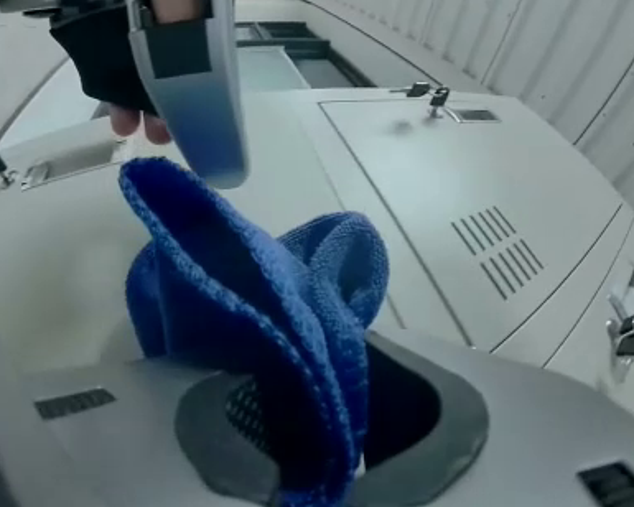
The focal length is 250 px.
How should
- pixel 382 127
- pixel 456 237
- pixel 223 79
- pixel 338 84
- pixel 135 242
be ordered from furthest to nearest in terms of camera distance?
pixel 338 84, pixel 382 127, pixel 456 237, pixel 135 242, pixel 223 79

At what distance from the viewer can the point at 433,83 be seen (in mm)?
1287

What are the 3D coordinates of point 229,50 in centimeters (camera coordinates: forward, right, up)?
(5.8, -2.9, 6.0)

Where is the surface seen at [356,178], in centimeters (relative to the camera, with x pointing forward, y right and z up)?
(17.9, 3.0, 5.6)

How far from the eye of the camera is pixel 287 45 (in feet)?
6.85

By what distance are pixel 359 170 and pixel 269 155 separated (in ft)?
0.24

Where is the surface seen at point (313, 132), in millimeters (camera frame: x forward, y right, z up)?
(202, -4, 106)

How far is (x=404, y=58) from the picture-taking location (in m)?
1.41

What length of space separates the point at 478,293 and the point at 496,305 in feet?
0.05

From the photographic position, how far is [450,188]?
0.19 m

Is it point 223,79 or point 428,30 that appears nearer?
point 223,79

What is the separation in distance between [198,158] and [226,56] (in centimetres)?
4.4

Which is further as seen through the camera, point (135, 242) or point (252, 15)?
point (252, 15)

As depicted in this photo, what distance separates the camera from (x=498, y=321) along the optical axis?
0.440ft

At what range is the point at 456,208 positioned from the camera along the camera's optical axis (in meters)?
0.18

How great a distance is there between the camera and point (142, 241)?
0.14m

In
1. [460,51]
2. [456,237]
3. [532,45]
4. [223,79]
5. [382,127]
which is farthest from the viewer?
[460,51]

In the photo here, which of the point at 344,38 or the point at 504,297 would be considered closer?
the point at 504,297

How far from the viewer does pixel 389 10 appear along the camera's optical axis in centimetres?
153.2

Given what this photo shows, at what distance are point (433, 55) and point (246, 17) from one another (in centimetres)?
254.0

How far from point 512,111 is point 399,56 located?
1.72 meters

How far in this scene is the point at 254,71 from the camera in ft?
5.79

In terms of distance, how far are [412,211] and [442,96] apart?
17.3cm
